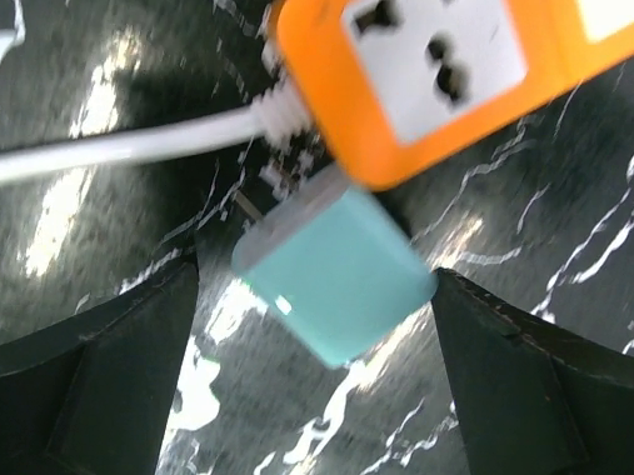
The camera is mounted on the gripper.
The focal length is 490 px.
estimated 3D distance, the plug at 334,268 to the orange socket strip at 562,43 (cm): 8
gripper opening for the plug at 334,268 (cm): 4
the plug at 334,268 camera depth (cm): 13
